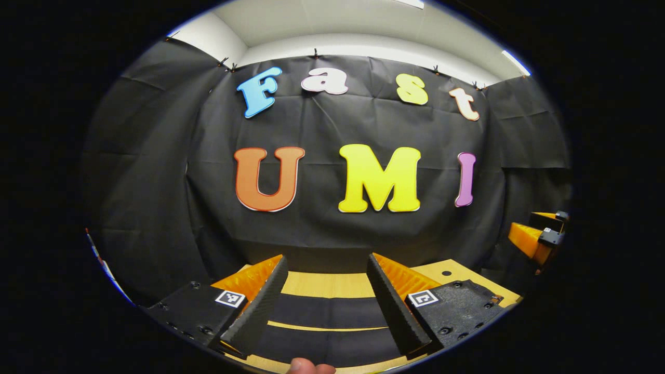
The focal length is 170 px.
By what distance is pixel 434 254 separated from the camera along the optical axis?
2.220 feet

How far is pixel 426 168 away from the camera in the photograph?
2.214ft

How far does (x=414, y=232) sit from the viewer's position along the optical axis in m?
0.68

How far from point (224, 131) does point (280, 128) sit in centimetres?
30.5

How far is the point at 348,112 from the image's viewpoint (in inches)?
26.13

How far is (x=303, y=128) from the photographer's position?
2.192 ft

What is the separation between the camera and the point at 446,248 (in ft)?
2.21

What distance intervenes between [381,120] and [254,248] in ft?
2.89

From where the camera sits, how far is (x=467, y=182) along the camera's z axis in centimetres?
64.5

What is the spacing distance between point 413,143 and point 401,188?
0.25 m

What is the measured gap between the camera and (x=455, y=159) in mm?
658

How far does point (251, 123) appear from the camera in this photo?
2.170ft

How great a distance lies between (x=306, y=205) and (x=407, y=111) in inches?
27.65

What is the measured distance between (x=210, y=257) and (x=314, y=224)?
2.106 feet

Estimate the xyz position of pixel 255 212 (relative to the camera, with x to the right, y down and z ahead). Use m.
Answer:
(-0.330, 0.110, 0.666)

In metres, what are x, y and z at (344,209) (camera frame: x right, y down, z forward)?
(0.053, 0.088, 0.666)

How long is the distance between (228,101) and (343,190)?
2.701 feet

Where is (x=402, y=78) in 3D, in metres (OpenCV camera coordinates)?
(0.406, -0.721, 0.670)
